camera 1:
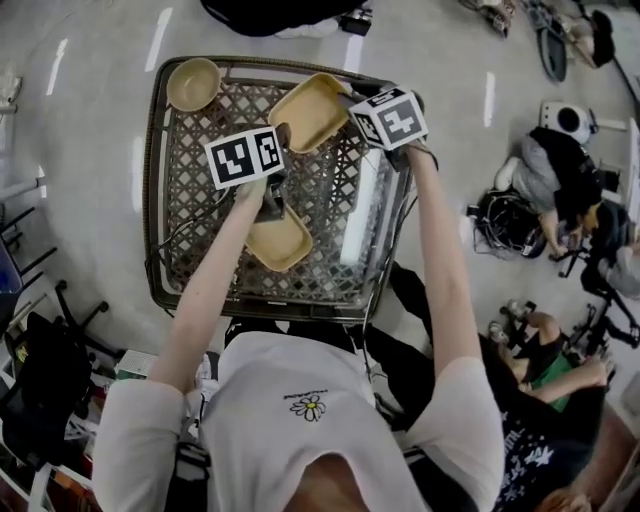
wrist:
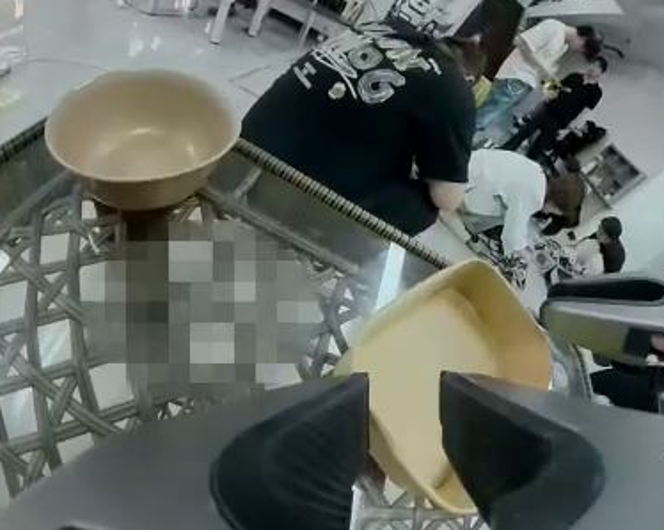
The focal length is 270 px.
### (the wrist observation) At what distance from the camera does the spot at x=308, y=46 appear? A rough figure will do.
about 218 centimetres

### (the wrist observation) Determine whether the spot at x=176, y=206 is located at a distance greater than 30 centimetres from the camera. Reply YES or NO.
NO

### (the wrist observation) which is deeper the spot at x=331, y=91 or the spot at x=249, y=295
the spot at x=331, y=91

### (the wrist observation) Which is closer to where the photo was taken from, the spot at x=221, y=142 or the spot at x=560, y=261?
the spot at x=221, y=142

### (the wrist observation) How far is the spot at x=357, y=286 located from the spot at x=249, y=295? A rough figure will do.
about 8 centimetres

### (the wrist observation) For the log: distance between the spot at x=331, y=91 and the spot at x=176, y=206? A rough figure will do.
about 42 centimetres

